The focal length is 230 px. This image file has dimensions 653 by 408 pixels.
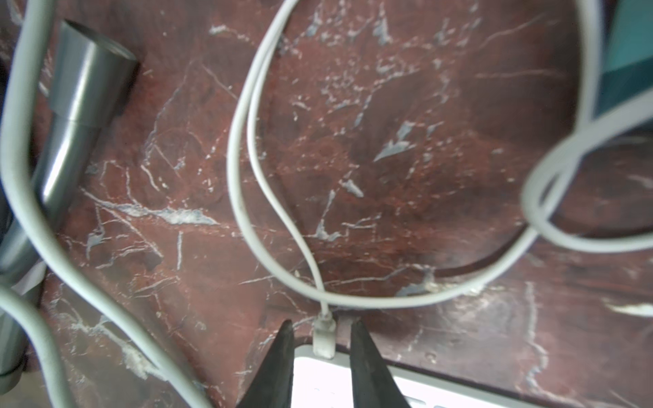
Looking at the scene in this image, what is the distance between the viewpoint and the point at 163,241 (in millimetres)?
123

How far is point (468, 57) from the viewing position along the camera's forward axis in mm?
72

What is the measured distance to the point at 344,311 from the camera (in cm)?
10.2

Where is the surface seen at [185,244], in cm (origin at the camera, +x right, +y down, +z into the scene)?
(-7.0, 2.1, 11.9)

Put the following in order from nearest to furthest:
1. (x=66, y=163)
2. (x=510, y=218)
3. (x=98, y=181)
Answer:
(x=510, y=218) < (x=66, y=163) < (x=98, y=181)

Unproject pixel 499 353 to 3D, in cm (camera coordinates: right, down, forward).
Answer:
(6.9, 5.5, 8.8)

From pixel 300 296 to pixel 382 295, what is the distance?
37mm

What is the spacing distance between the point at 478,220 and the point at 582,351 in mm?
56

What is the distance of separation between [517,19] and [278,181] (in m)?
0.092

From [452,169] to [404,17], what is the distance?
0.049 metres

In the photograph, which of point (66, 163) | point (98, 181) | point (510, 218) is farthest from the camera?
point (98, 181)

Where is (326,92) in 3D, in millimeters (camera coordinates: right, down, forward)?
(2, -38, 85)

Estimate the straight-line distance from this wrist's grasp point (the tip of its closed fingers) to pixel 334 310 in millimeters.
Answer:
11

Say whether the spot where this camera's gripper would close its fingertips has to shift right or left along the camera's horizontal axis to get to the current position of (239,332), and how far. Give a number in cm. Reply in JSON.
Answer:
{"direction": "left", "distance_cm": 4.4}

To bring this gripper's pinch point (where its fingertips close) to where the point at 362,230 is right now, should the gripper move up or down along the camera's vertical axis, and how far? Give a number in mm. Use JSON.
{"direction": "up", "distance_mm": 39}

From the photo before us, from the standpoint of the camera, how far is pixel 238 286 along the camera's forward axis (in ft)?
0.380

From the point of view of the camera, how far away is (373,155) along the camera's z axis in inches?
3.37

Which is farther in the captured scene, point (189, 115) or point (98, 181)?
point (98, 181)

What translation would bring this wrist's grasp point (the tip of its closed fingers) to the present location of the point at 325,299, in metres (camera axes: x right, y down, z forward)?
(0.001, -0.012, 0.003)

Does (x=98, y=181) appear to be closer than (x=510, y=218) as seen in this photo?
No

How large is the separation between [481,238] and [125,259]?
0.593 feet

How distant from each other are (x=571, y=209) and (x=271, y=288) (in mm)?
116

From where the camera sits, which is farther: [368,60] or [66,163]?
[66,163]

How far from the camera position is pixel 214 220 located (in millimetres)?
111

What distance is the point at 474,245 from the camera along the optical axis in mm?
83

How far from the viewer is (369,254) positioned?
9.4cm

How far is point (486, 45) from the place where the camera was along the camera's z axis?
70mm
